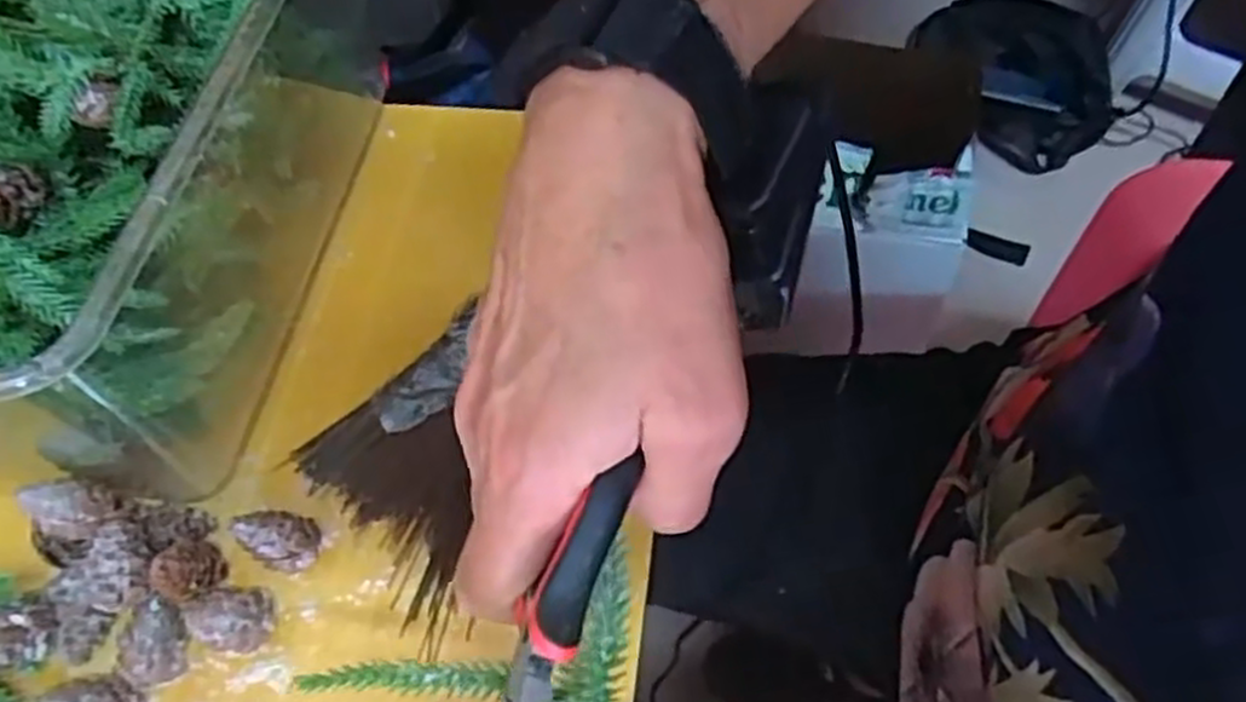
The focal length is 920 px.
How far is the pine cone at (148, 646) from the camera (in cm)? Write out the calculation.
Endpoints: (153, 593), (153, 686)
True span ≈ 3.5 cm
Span in pixels = 686 - 593 = 93 px
Depth = focal length * true span / span in pixels = 920 * 3.5 / 93 = 34.6 cm
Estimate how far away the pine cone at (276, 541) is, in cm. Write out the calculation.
Endpoints: (229, 526), (321, 549)
True span ≈ 3.8 cm
Span in pixels = sqrt((321 - 229)^2 + (549 - 526)^2) = 95 px
Depth = focal length * true span / span in pixels = 920 * 3.8 / 95 = 36.8 cm
